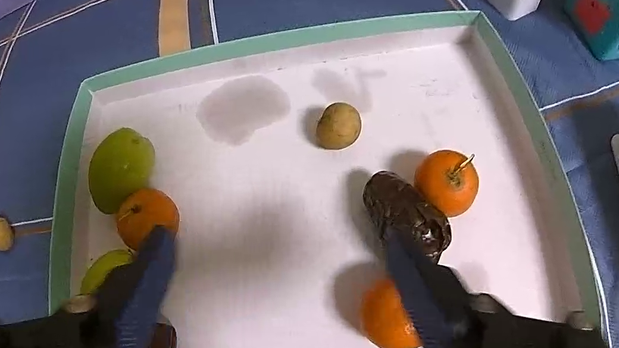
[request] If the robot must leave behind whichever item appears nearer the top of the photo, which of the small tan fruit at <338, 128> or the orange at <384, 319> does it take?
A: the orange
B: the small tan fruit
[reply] A
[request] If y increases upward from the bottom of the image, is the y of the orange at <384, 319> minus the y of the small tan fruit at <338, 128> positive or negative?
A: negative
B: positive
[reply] A
